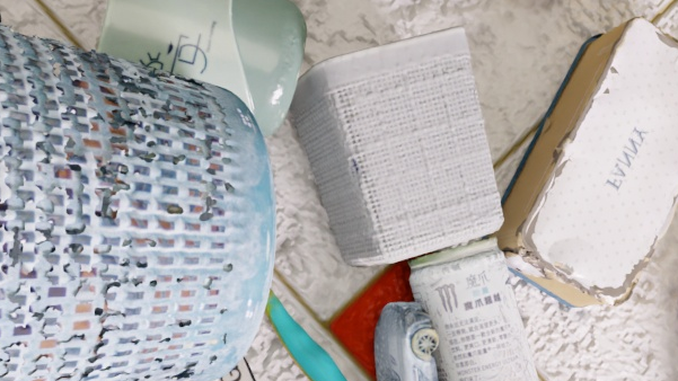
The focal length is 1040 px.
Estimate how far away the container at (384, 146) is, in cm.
59.5
